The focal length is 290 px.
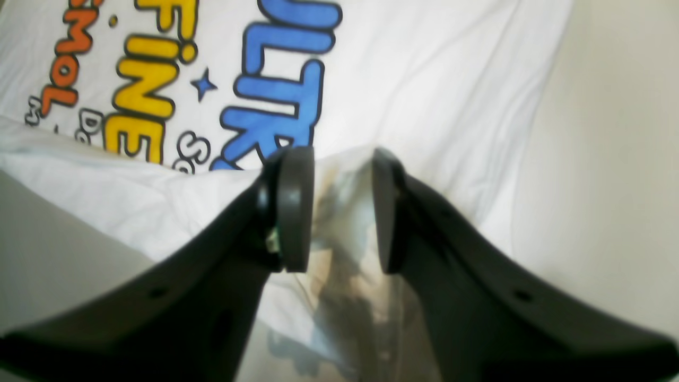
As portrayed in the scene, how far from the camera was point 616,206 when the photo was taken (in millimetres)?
151

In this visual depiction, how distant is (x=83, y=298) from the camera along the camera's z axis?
0.840ft

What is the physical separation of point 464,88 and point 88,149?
31.2 cm

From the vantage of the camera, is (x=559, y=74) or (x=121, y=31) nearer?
(x=559, y=74)

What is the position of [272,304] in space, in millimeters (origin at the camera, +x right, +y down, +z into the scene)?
(-46, 78, 199)

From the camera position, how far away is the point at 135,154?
24.5 cm

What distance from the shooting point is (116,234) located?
247 mm

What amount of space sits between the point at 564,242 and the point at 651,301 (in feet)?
0.15

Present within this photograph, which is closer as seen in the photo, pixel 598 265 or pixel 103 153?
pixel 598 265

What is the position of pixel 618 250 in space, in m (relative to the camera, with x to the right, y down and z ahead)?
(0.145, 0.031, 0.150)

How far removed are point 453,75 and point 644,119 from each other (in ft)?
0.33

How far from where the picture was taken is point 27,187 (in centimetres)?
28.3

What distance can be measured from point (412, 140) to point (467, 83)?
0.05 meters

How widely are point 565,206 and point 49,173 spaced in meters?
0.41

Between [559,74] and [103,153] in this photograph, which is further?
[103,153]

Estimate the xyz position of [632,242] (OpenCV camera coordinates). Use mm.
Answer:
(151, 27, 148)

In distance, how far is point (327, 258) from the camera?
187mm

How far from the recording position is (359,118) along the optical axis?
0.631 ft

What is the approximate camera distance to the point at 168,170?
23.6cm

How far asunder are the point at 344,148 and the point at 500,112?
96mm

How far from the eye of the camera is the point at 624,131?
0.15 meters
